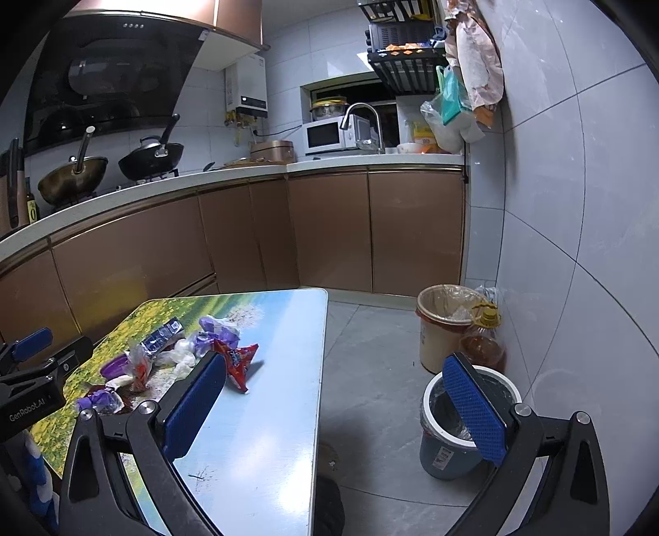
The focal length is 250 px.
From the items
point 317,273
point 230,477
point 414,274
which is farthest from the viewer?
point 317,273

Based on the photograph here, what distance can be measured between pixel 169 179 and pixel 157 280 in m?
0.334

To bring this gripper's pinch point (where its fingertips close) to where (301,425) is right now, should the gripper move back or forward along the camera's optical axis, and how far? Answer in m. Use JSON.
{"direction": "forward", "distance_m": 0.145}

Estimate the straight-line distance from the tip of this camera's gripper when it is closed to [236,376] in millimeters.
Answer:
263

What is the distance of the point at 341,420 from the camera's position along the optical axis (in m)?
0.755

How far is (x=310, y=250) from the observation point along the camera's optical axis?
142.7 cm

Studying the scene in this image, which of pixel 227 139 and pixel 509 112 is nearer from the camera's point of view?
pixel 509 112

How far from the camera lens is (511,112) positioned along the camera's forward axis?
52.9 centimetres

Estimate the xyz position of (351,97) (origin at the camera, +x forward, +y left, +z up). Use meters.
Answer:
(1.677, -0.134, 1.496)

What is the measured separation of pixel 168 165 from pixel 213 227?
1.273 feet

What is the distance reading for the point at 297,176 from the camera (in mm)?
1270

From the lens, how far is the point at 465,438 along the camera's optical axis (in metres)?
0.502

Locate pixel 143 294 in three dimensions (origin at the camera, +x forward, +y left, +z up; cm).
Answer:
(63.6, 60.2, -4.0)

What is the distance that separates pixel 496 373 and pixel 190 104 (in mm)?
1985

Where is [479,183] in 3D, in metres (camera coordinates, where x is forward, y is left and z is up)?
(0.796, -0.544, 0.367)

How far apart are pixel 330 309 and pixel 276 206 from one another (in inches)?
25.21

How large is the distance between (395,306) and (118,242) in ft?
4.247

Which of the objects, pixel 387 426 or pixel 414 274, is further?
pixel 414 274

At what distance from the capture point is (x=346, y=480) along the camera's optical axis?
549mm

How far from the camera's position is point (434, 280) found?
3.975 ft

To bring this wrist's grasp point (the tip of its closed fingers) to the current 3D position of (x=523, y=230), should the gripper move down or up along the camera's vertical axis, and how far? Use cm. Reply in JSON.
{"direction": "up", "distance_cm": 18.8}

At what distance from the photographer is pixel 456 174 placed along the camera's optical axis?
95.8cm

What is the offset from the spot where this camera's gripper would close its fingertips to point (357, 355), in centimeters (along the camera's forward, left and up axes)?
(93.0, -9.6, -28.0)

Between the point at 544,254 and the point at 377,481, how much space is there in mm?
722

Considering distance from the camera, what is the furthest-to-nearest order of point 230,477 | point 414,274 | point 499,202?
point 414,274, point 499,202, point 230,477

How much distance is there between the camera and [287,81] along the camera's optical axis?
153.3 cm
